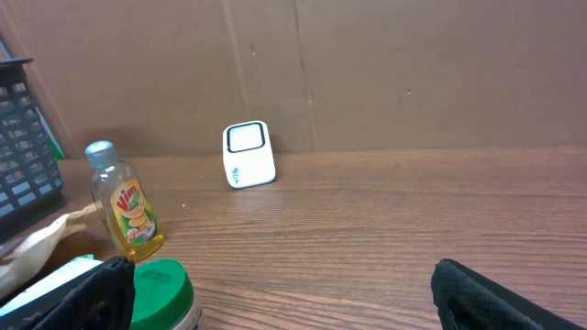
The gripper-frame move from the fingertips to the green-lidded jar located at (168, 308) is 9.4 centimeters left, 12.3 centimeters down and 8.7 centimeters forward.
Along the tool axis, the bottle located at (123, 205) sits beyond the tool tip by 24.8 centimeters.
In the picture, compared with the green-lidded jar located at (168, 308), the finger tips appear higher.
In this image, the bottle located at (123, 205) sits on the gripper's left.
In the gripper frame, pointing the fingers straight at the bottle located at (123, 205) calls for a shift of 21.6 centimeters left and 13.5 centimeters down.
